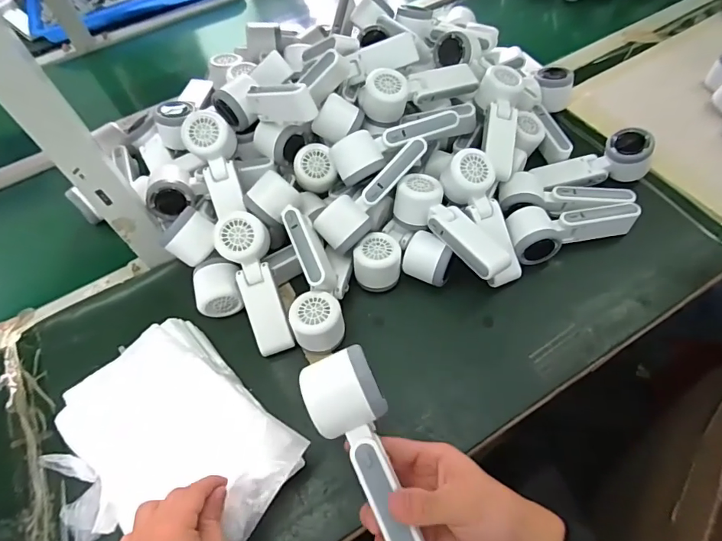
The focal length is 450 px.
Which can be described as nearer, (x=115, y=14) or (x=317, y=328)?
(x=317, y=328)

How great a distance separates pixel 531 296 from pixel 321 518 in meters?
0.336

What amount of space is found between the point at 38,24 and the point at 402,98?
954 millimetres

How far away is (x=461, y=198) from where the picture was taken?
55.1 cm

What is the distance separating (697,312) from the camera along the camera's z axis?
821mm

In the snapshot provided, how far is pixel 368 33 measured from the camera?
633 millimetres

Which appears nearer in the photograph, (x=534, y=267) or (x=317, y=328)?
(x=317, y=328)

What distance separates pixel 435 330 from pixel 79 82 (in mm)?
992

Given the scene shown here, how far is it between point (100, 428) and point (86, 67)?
89.3cm

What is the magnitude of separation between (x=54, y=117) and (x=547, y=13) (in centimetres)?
97.7

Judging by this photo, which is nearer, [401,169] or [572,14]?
[401,169]

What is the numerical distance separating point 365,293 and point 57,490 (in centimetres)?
38.4

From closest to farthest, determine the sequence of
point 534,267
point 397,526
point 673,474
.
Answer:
point 397,526
point 534,267
point 673,474

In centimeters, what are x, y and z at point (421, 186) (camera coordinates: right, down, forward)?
(7.6, -10.2, 54.7)

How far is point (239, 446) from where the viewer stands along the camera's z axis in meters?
0.433

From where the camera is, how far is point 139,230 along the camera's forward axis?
0.566 metres

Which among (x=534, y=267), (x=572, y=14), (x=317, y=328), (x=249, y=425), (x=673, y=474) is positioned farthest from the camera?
(x=572, y=14)

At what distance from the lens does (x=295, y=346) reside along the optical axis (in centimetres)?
53.3

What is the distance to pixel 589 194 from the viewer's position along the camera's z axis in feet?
1.847

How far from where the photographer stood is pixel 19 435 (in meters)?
0.521

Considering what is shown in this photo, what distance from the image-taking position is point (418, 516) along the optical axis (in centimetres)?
31.3

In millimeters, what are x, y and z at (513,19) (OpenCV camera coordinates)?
(354, -579, 1015)

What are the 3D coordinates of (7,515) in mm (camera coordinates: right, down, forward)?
(-358, 249, 476)
